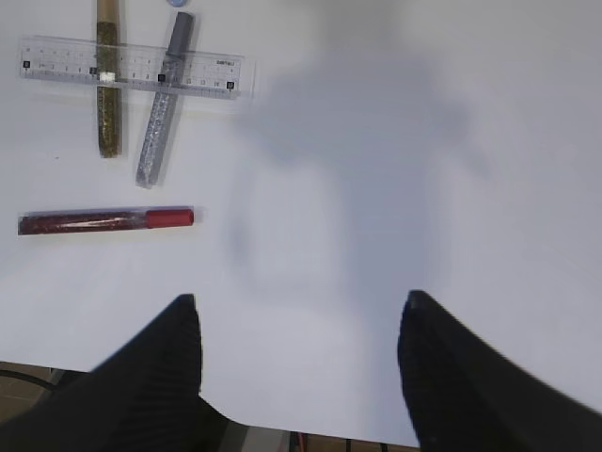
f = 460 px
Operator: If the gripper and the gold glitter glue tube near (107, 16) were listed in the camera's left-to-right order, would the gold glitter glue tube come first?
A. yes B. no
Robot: A
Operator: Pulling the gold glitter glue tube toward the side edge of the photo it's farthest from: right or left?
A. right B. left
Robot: A
